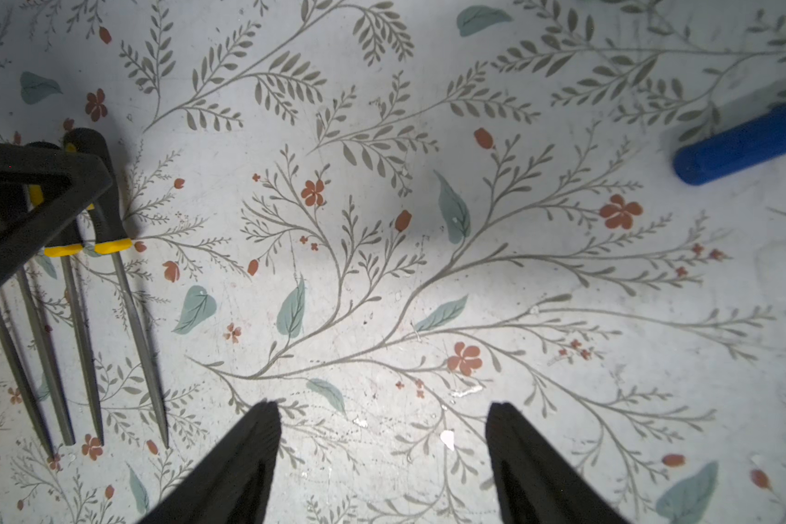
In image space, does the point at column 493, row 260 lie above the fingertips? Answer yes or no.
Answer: Yes.
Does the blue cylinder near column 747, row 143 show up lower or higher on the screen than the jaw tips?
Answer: Higher.
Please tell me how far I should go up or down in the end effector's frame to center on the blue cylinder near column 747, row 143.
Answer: Up 6.7 cm.
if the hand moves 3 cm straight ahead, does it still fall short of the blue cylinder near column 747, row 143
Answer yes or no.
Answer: Yes.
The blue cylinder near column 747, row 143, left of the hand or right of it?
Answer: Right.
